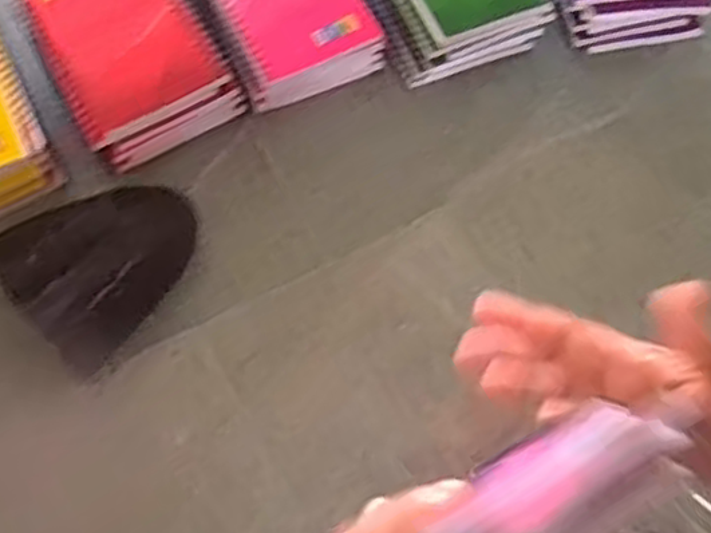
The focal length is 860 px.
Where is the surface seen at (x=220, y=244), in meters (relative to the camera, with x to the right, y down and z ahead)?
(-0.080, -0.014, 0.516)

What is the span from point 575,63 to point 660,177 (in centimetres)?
9.8

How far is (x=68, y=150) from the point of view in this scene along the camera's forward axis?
21.32 inches

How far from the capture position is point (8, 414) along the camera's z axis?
487 millimetres

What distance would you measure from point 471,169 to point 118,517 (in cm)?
28.2

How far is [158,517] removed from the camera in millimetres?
465

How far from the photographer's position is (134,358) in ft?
1.611

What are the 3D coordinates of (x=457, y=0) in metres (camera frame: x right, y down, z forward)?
(0.068, -0.178, 0.562)

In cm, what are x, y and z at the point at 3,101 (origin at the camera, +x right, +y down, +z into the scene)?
(-20.5, -9.7, 50.1)

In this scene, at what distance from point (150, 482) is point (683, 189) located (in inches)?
13.95

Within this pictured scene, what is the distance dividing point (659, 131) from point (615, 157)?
3.6cm

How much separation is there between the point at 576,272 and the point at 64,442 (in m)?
0.303

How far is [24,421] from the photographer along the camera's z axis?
0.484 m

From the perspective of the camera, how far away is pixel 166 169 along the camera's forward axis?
532mm

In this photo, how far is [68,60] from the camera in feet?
1.732

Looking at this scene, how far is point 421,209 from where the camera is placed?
53.0 cm

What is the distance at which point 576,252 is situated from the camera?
0.517m

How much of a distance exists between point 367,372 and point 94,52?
25.8 centimetres
